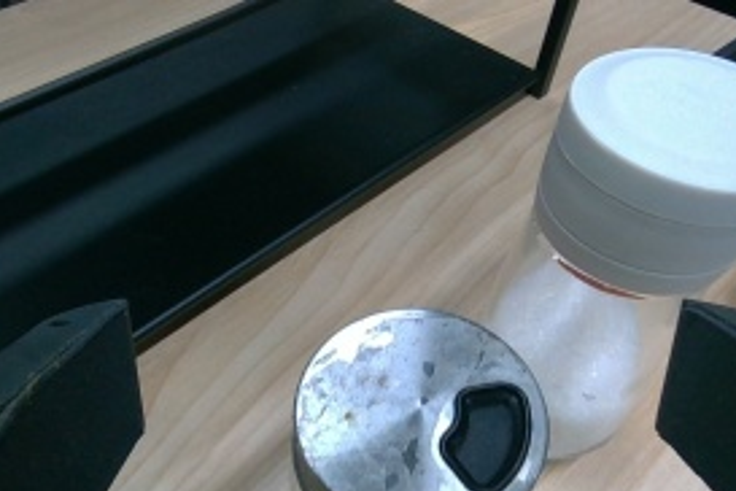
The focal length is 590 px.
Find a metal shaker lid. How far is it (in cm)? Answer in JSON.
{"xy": [421, 414], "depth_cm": 11.3}
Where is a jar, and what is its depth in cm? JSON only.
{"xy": [688, 144], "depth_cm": 12.0}
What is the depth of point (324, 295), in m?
0.26
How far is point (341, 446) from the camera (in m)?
0.11
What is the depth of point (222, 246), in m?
0.26
